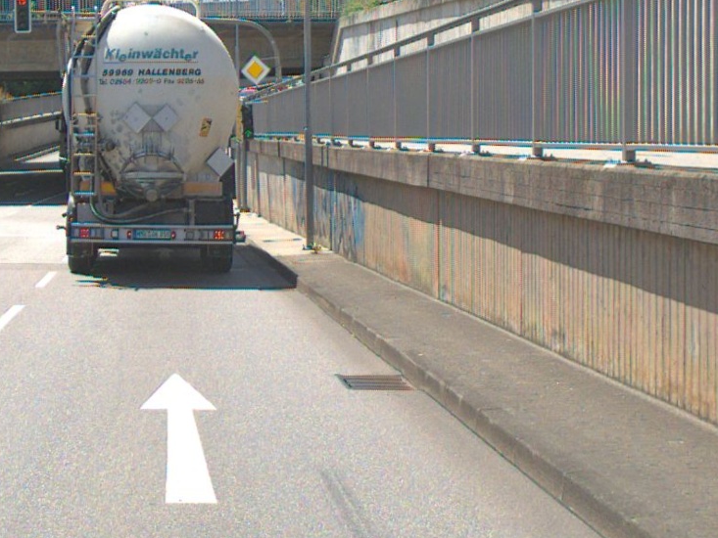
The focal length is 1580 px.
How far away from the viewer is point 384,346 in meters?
13.7

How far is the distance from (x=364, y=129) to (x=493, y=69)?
8897mm

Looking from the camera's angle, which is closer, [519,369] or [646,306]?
[646,306]

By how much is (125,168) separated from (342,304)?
223 inches

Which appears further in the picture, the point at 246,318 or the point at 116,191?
the point at 116,191

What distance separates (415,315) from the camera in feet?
50.6

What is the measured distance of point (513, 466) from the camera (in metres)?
8.48

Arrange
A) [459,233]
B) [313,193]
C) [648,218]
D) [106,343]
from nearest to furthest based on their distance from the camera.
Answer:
[648,218] < [106,343] < [459,233] < [313,193]

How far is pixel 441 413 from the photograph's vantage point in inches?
406

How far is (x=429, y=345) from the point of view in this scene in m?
12.8

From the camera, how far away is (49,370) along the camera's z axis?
12.3 meters

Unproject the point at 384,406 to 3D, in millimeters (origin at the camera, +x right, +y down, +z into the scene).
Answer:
(162, 856, 10471)

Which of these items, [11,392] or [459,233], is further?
[459,233]

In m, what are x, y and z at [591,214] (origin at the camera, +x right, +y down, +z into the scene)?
(1.56, -0.35, 10.92)

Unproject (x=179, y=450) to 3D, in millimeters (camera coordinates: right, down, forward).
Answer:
(-998, 961, 8819)

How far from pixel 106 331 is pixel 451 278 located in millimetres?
3719

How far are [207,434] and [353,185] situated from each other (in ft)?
49.9

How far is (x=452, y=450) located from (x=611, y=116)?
3.11 m

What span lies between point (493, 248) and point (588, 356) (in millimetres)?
3055

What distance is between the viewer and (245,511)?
7304 mm

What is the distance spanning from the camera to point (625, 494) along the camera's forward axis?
23.3 feet

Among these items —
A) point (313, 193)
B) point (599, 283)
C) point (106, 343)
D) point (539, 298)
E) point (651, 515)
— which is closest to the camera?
point (651, 515)

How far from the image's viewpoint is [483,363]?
1165 centimetres
